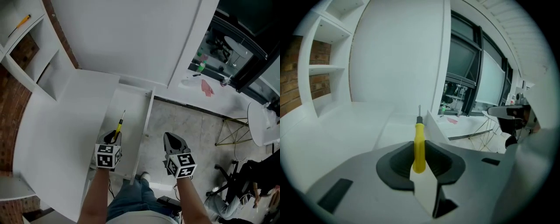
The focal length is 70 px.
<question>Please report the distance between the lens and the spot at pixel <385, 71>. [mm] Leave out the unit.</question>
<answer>559</answer>
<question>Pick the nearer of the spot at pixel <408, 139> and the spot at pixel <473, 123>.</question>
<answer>spot at pixel <408, 139></answer>
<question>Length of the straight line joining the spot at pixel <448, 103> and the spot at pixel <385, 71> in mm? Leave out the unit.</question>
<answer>1269</answer>
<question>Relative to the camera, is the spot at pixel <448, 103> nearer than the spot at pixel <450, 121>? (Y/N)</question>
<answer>N</answer>
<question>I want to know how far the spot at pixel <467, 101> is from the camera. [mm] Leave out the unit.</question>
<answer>1258</answer>
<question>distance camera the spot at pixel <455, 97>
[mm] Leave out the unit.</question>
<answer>1318</answer>
